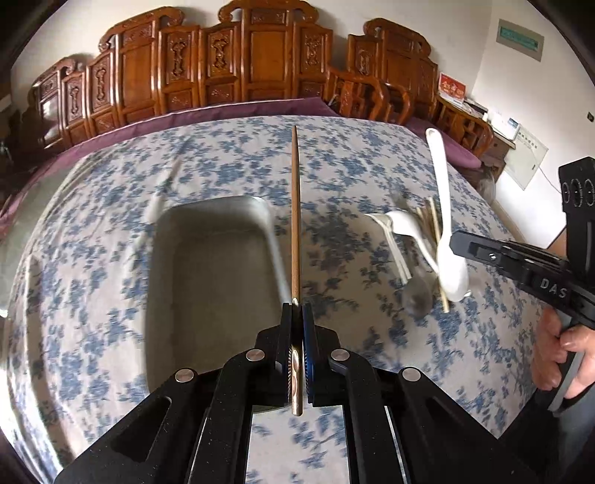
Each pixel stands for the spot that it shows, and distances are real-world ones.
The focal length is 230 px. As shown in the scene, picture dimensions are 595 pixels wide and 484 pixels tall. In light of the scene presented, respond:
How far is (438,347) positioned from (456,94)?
73.51 inches

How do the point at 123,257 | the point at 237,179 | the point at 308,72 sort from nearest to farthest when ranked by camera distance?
1. the point at 123,257
2. the point at 237,179
3. the point at 308,72

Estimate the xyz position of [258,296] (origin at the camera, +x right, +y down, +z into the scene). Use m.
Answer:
(-0.040, 0.044, 0.231)

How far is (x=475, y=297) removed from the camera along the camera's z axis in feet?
0.829

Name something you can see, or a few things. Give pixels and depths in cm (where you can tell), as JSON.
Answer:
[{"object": "grey tray", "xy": [260, 208], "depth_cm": 24.3}, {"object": "brown chopstick", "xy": [295, 216]}]

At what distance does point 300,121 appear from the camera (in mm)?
538

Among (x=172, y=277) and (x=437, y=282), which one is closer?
(x=172, y=277)

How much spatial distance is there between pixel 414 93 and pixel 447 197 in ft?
4.996

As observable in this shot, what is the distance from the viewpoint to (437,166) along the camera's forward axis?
0.154 meters

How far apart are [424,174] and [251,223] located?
408 millimetres

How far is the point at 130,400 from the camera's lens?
14.2 cm

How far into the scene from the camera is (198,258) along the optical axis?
0.818 feet

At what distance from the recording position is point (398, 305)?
0.783 ft

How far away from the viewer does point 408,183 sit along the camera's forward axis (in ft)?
1.313

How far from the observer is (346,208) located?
33.0 cm

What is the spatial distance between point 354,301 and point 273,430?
155 millimetres

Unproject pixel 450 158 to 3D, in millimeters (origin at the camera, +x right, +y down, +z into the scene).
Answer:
(724, -447, 832)

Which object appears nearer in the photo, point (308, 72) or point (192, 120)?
point (192, 120)
